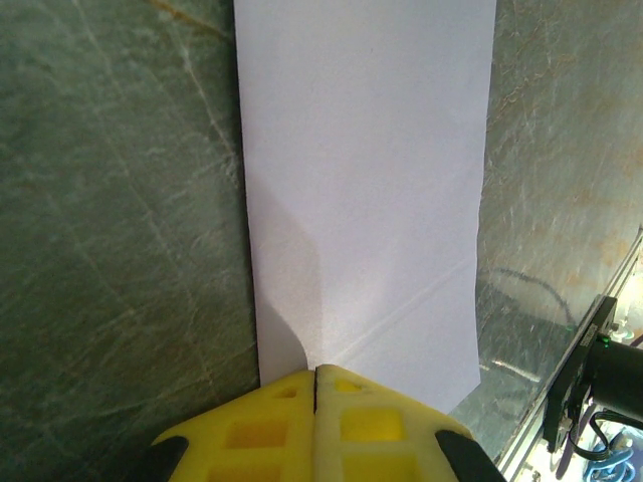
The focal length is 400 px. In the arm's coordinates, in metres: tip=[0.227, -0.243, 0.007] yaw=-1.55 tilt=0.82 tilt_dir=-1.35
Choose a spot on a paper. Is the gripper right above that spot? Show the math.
Paper: pixel (365, 94)
Spot straight below the gripper: (314, 383)
Gap right in the image ~ 0.017 m
Gap up in the image ~ 0.066 m
Image right, in the arm's axes = (cos(yaw), sin(yaw)) = (cos(-1.55), sin(-1.55)) = (0.021, -1.000)
Image up, in the arm's axes = (-sin(yaw), cos(yaw)) = (1.000, 0.021)
Move = gap right * image right + gap up * image up = 0.017 * (0.021, -1.000) + 0.066 * (1.000, 0.021) = (0.066, -0.016) m
Target = tip + move = (0.227, -0.243) + (0.066, -0.016) = (0.293, -0.259) m
Distance to move = sqrt(0.066**2 + (-0.016)**2) = 0.068 m
Lined up (within 0.02 m)? 0.068 >= 0.02, so no
